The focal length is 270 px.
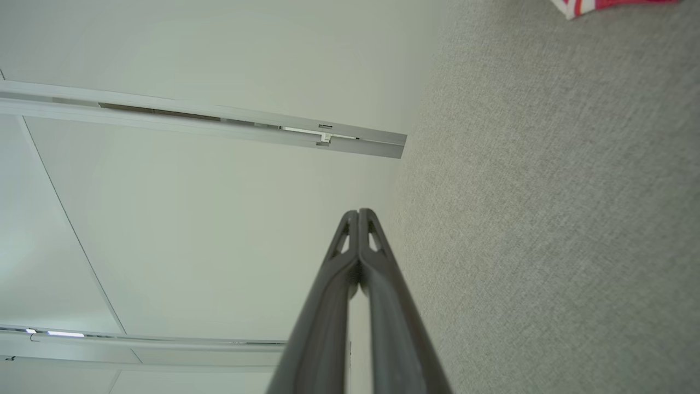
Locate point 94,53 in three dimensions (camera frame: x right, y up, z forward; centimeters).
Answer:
(-58.8, 32.9, 59.2)

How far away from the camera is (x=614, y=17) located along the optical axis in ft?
0.413

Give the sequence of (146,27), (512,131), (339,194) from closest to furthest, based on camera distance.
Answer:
1. (512,131)
2. (146,27)
3. (339,194)

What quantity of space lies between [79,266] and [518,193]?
4.355 feet

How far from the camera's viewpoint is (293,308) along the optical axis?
1.122m

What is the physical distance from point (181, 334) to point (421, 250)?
1.338 metres

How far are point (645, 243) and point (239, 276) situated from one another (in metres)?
1.089

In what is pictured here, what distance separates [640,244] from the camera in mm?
111

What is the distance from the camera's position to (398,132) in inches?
28.82

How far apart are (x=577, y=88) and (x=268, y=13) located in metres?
0.621

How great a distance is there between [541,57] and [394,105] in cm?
54.3

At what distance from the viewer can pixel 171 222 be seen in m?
0.860

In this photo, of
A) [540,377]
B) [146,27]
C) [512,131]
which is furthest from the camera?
[146,27]

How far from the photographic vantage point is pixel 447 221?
25.7cm

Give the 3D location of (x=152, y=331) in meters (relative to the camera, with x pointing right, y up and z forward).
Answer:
(-0.873, -0.604, 1.165)

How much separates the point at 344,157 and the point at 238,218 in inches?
15.78

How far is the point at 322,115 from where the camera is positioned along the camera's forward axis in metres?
0.697

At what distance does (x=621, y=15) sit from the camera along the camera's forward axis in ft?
0.402

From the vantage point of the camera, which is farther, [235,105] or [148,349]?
[148,349]

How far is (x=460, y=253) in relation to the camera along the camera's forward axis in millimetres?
231

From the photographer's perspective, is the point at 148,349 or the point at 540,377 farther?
the point at 148,349

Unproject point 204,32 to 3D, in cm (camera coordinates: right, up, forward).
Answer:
(-32.2, 36.2, 58.5)

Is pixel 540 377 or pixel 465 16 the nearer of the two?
pixel 540 377
